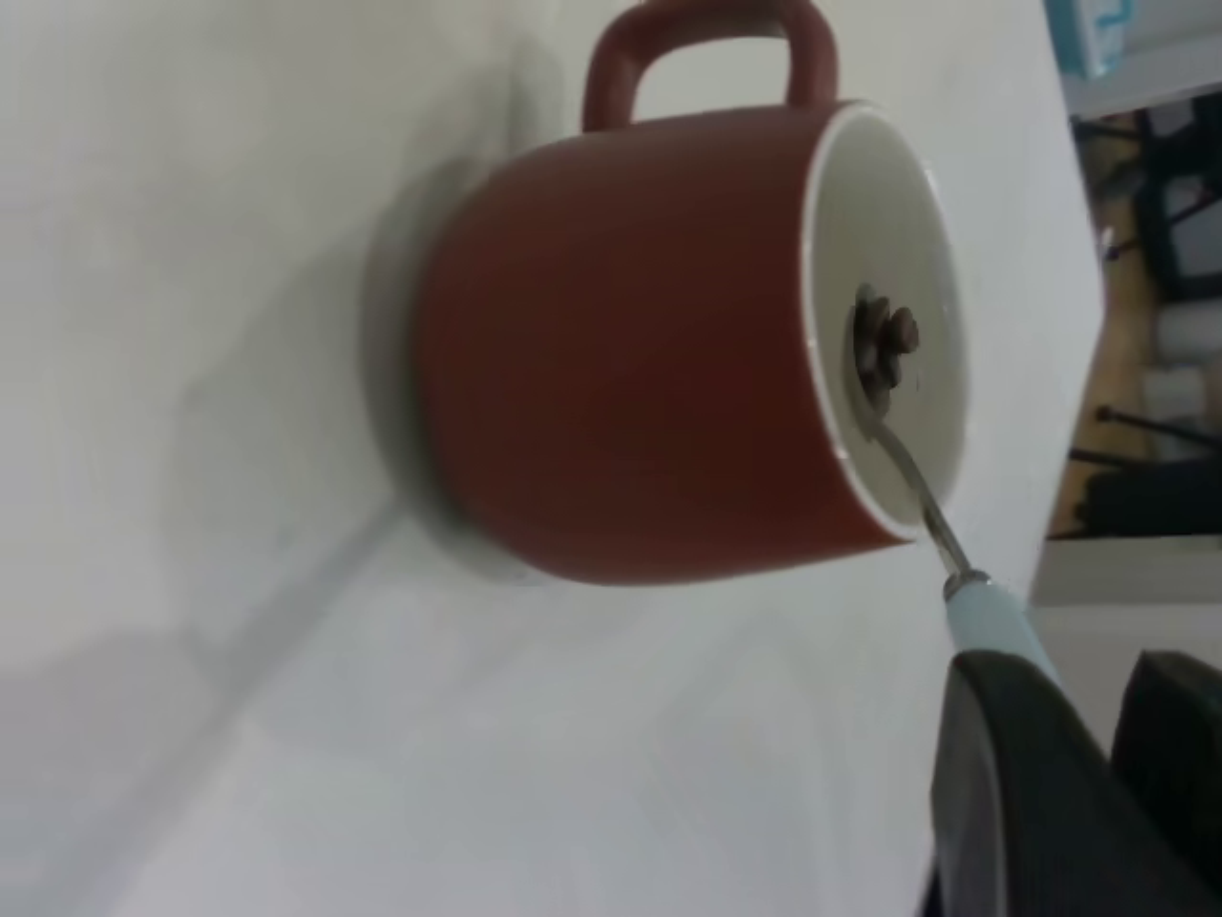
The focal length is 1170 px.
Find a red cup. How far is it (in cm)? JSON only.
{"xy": [638, 295], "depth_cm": 19.9}
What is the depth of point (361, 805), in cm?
22.5
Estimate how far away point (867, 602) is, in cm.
43.5
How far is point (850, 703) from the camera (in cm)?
41.6
